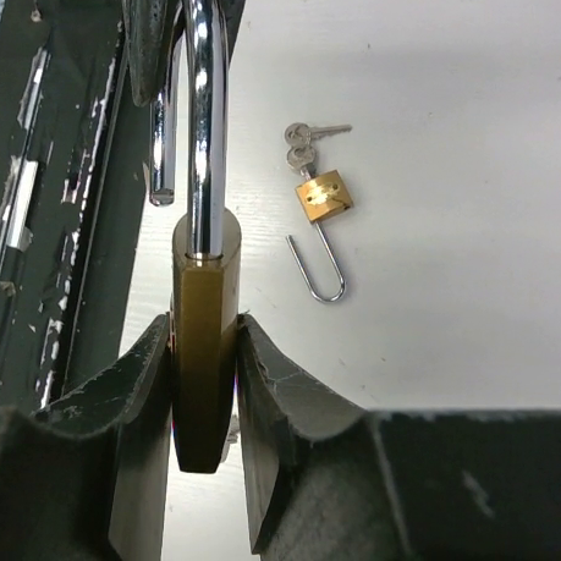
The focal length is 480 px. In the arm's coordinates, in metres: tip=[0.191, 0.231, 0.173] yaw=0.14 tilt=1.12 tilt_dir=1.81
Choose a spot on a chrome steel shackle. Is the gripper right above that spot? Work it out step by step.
Chrome steel shackle: pixel (199, 20)
Going straight down, the gripper lands at: (205, 323)
Offset right in the image ≈ 0.013 m
Offset up in the image ≈ 0.051 m
Image right, in the arm's axes = (cos(yaw), sin(yaw)) = (cos(0.14), sin(0.14)) = (0.990, 0.140)
Image up, in the arm's axes = (-sin(yaw), cos(yaw)) = (-0.140, 0.990)
Move = offset right × image right + offset up × image up = 0.013 × (0.990, 0.140) + 0.051 × (-0.140, 0.990) = (0.006, 0.052) m
New position = tip + move = (0.191, 0.231) + (0.006, 0.052) = (0.197, 0.283) m
Length of the move = √(0.006² + 0.052²) = 0.052 m
Lined up (within 0.02 m)? 0.052 ≥ 0.02, so no
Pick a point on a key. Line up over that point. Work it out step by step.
Key: pixel (300, 133)
Going straight down, the gripper lands at: (205, 323)
Offset right in the image ≈ 0.034 m
Offset up in the image ≈ 0.148 m
Image right, in the arm's axes = (cos(yaw), sin(yaw)) = (cos(0.14), sin(0.14)) = (0.990, 0.140)
Image up, in the arm's axes = (-sin(yaw), cos(yaw)) = (-0.140, 0.990)
Move = offset right × image right + offset up × image up = 0.034 × (0.990, 0.140) + 0.148 × (-0.140, 0.990) = (0.013, 0.151) m
New position = tip + move = (0.191, 0.231) + (0.013, 0.151) = (0.204, 0.382) m
Length of the move = √(0.013² + 0.151²) = 0.152 m
Lined up already (within 0.02 m)? 0.152 ≥ 0.02, so no
